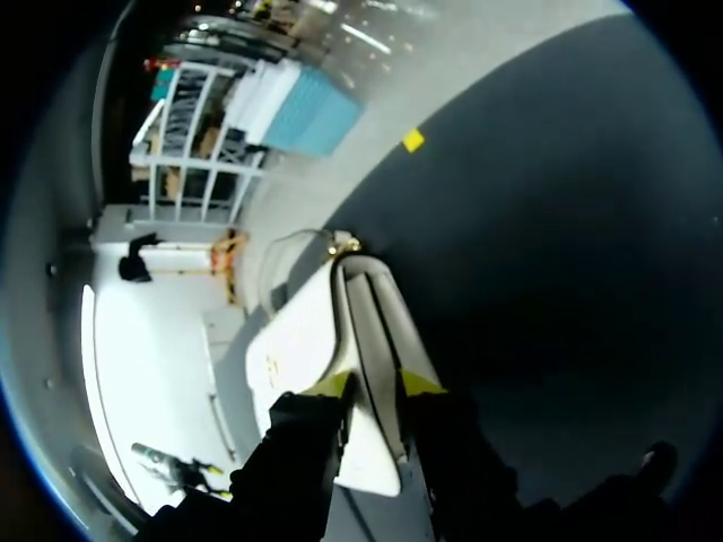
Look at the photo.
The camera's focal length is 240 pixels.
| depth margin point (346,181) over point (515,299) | 1.32 m. |
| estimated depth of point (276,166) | 2.24 m. |
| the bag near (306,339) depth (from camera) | 0.13 m. |
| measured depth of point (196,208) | 3.04 m. |
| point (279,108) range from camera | 1.02 m. |
